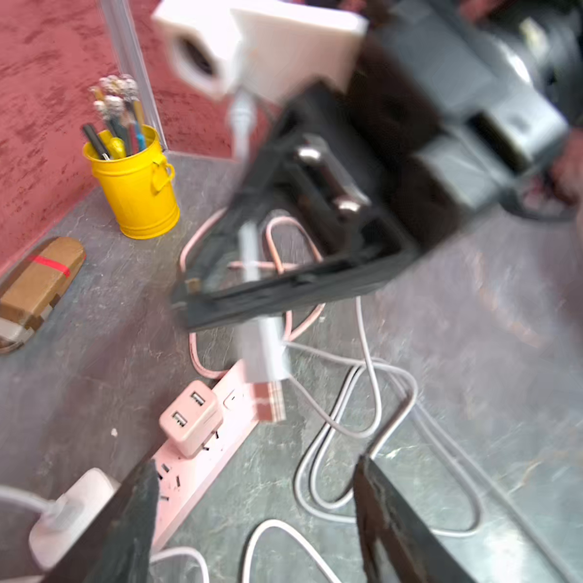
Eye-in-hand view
What lateral direction in this image must the pink power strip travel to become aligned with the gripper?
A. left
B. right
B
Up or down in the image: which way must the white USB plug move to reach the pink power strip?
A. down
B. up
A
If the pink two-port USB charger is the reference, is the white USB plug farther from the camera or closer?
A. closer
B. farther
A
Is the white USB plug closer to the camera or farther from it than the pink power strip?
A. farther
B. closer
B
Which side should the pink two-port USB charger be moved toward, right or left in this photo, to come in line with the gripper?
A. right
B. left
A
